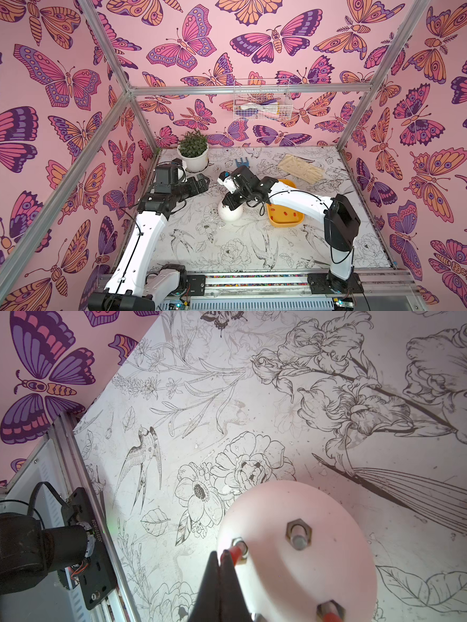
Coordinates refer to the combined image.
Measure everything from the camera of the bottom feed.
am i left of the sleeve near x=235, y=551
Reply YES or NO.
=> YES
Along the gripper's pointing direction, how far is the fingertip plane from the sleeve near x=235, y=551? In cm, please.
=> roughly 1.5 cm
